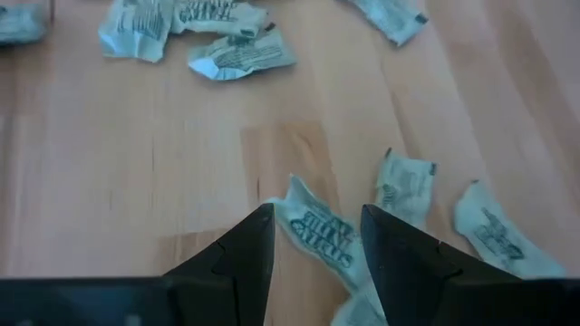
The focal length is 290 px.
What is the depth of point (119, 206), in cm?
12.6
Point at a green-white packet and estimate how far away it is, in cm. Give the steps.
Position in the image: (227, 17)
Opposite edges: (173, 15), (264, 20)
Apparent size = √((264 − 173)² + (20 − 15)²) = 91 px
True size ≈ 4.8 cm
Distance = focal length × true size / apparent size = 290 × 4.8 / 91 = 15.3 cm
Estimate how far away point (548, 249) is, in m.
0.154
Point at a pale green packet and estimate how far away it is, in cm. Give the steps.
Position in the image: (136, 25)
Opposite edges: (101, 23), (168, 32)
Apparent size = √((168 − 101)² + (32 − 23)²) = 68 px
True size ≈ 3.2 cm
Distance = focal length × true size / apparent size = 290 × 3.2 / 68 = 13.6 cm
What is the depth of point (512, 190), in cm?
16.1
